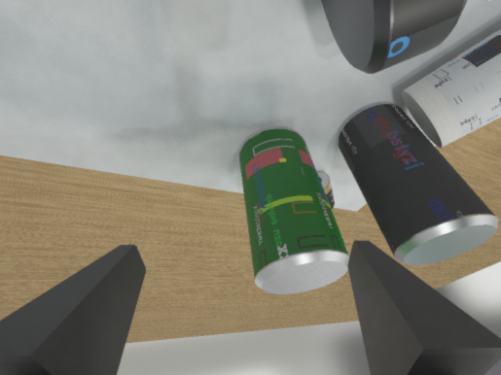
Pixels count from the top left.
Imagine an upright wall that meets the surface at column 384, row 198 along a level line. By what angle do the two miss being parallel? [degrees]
0°.

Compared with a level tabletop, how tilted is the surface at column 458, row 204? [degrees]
90°.

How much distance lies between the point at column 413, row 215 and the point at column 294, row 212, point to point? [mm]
75 millimeters.

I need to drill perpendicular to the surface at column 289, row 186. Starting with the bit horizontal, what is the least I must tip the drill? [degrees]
0°.

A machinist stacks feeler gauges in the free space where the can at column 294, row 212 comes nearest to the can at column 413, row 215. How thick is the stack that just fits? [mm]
31 millimeters.

